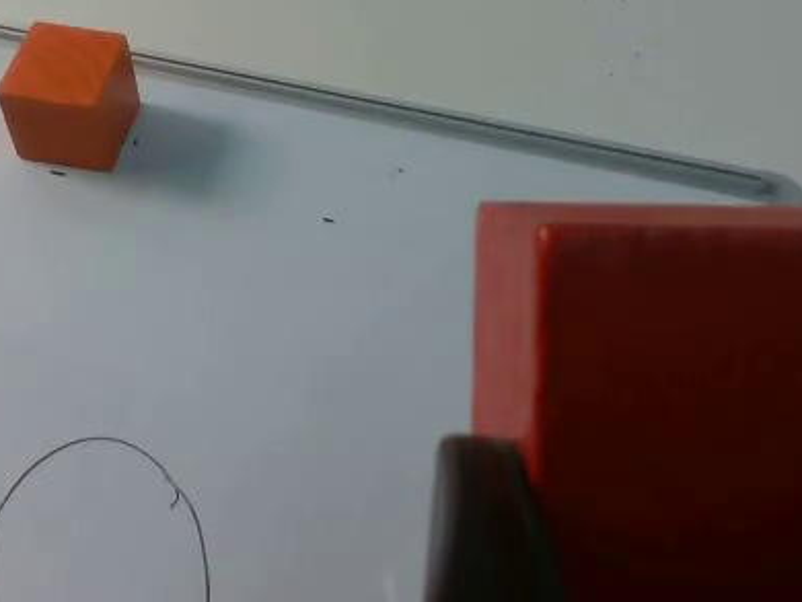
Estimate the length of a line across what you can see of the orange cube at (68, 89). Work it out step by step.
Physical size ≈ 6.7 cm
Edge pixels: (58, 163), (78, 28)
Apparent size = √((78 - 58)² + (163 - 28)²) = 136 px
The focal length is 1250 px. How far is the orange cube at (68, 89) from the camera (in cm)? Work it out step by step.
Distance from the camera = focal length · physical size / apparent size = 1250 · 6.7 / 136 = 61.6 cm
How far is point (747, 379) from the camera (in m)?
0.103
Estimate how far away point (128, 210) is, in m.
0.611
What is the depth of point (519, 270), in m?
0.115
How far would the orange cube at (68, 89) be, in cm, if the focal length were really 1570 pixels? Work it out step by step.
Distance from the camera = focal length · physical size / apparent size = 1570 · 6.7 / 136 = 77.3 cm
